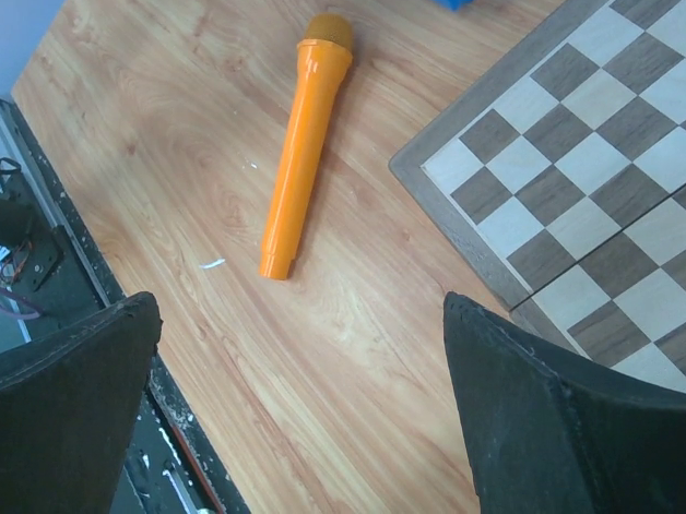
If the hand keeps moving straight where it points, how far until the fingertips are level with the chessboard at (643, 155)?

14.1 cm.

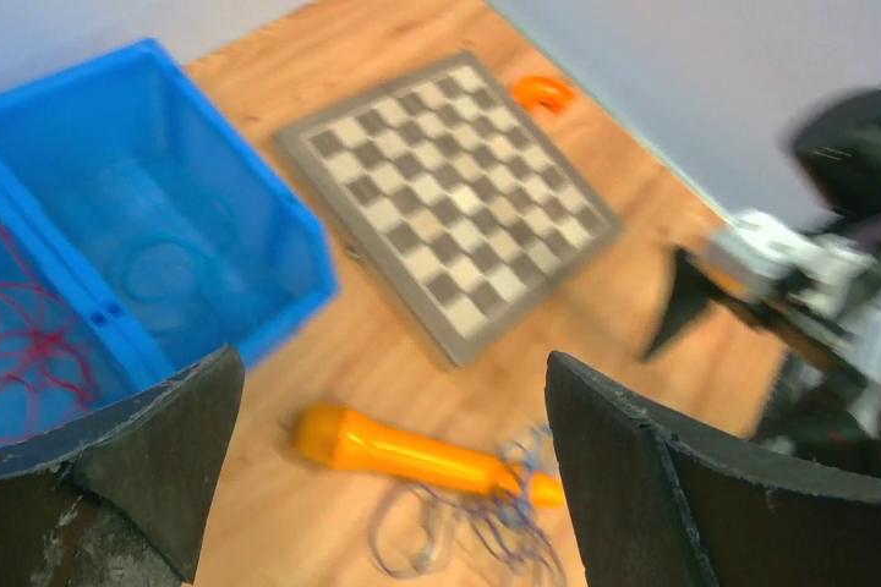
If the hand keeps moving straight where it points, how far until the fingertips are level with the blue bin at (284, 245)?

22.2 cm.

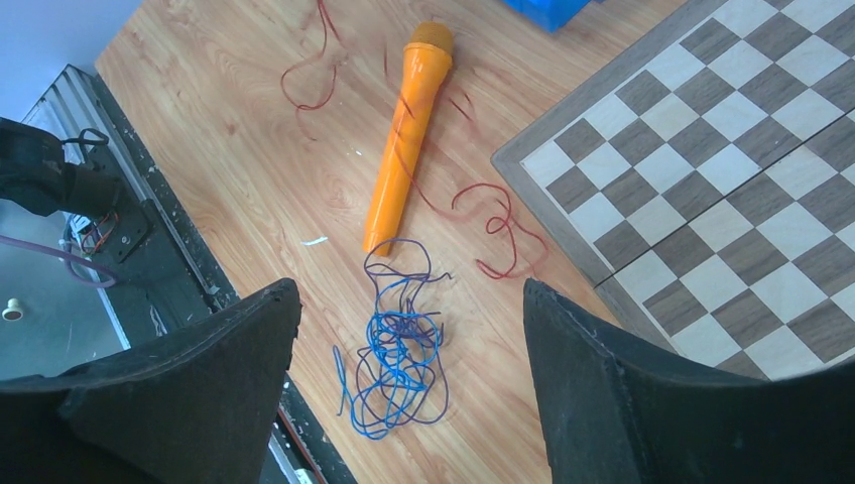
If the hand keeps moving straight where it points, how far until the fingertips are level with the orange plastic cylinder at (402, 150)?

24.7 cm.

